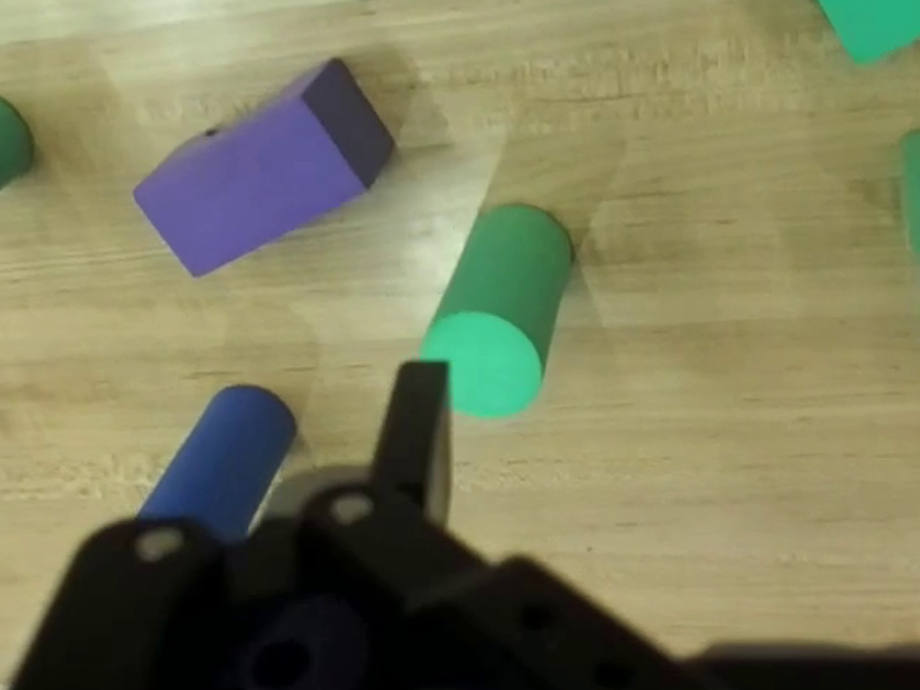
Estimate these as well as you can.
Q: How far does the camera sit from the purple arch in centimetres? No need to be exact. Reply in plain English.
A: It's about 34 cm away.
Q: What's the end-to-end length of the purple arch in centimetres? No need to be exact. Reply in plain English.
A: I'd say 8 cm.
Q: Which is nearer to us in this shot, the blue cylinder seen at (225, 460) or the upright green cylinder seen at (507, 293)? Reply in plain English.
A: The upright green cylinder is nearer.
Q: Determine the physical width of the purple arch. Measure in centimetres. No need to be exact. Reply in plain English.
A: About 4 cm.
